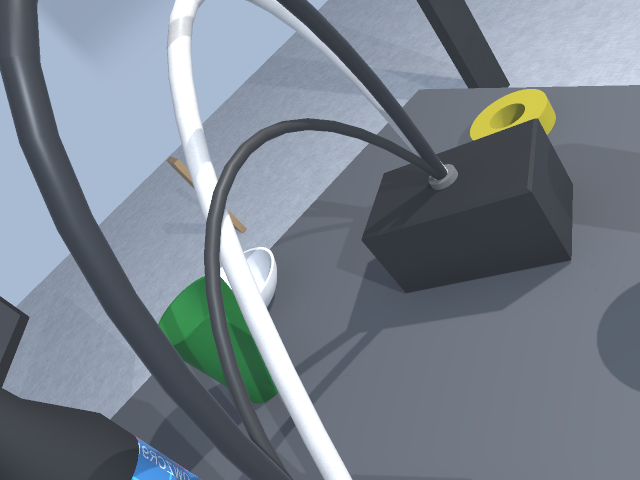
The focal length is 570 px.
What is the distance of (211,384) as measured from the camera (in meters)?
0.52

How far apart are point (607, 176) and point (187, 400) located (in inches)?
13.60

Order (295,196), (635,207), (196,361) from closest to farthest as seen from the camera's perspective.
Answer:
(635,207) → (196,361) → (295,196)

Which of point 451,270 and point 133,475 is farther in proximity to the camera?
point 451,270

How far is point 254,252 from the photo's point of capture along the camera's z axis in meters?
0.58

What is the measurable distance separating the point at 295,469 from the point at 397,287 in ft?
0.51

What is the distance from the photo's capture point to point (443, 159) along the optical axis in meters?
0.41

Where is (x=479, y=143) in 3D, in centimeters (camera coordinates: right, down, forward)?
(11.1, -6.7, 39.5)

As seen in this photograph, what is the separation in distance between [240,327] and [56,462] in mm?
171

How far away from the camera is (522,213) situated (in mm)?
344

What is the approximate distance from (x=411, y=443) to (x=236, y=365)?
0.17 metres

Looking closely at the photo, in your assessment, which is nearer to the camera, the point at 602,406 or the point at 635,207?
the point at 602,406

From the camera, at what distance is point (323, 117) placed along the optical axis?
3157mm

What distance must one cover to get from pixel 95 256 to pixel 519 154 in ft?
0.95

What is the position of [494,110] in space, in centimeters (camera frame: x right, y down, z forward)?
(15.6, -11.6, 50.5)

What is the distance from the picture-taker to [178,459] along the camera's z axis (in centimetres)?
47.2

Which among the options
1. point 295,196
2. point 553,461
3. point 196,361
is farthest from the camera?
point 295,196

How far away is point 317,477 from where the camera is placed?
1.210 feet

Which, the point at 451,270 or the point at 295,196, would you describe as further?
the point at 295,196

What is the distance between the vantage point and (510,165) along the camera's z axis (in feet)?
1.17

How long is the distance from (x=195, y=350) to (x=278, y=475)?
23.2cm

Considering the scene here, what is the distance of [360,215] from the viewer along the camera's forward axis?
56.2 cm

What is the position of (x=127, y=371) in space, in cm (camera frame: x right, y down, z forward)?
(-84.8, 58.0, 249.6)
